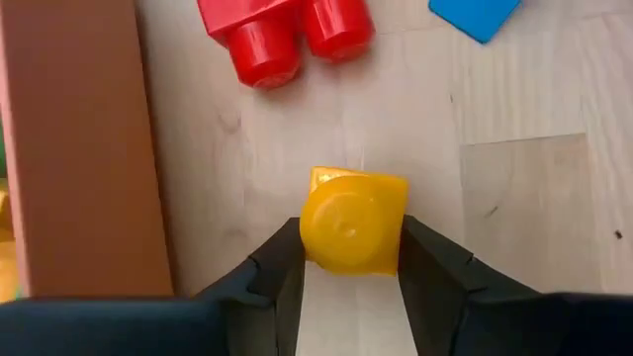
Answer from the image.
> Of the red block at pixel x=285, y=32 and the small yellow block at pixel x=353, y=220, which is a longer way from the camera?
red block
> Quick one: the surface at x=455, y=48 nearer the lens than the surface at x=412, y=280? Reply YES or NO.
NO
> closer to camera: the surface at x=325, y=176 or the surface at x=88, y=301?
surface at x=88, y=301
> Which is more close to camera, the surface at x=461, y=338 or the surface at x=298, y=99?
surface at x=461, y=338
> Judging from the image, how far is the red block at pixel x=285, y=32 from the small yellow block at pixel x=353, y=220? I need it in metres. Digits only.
0.080
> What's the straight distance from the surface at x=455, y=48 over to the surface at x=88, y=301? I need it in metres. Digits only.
0.144
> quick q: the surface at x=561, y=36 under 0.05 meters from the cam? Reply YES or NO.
NO
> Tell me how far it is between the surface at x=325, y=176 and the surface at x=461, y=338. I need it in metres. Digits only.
0.060
